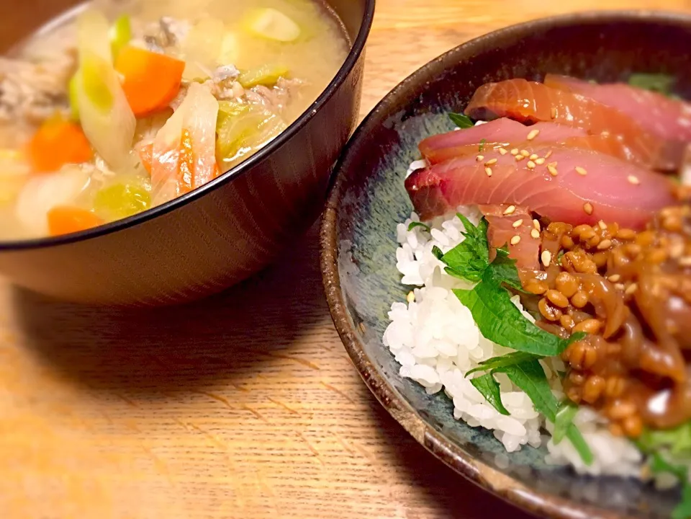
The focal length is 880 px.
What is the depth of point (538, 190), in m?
0.228
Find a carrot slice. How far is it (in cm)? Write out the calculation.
Location: (148, 78)
Opposite edges: (123, 47), (168, 104)
Size in the image = sqrt((168 - 123)^2 + (104 - 47)^2) = 73 px
Physical size: about 2.2 cm
Depth = focal length * physical size / size in the image = 880 * 2.2 / 73 = 26.5 cm
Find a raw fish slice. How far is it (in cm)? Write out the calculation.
Location: (543, 187)
Opposite edges: (405, 182), (671, 191)
Size in the image = sqrt((671 - 405)^2 + (191 - 182)^2) = 266 px
Physical size: about 6.8 cm
Depth = focal length * physical size / size in the image = 880 * 6.8 / 266 = 22.5 cm
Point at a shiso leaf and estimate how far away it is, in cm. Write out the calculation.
Location: (508, 320)
Opposite edges: (455, 290), (560, 353)
Size in the image = sqrt((560 - 455)^2 + (353 - 290)^2) = 122 px
Physical size: about 3.0 cm
Depth = focal length * physical size / size in the image = 880 * 3.0 / 122 = 21.6 cm
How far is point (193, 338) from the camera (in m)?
0.263
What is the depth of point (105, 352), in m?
0.266
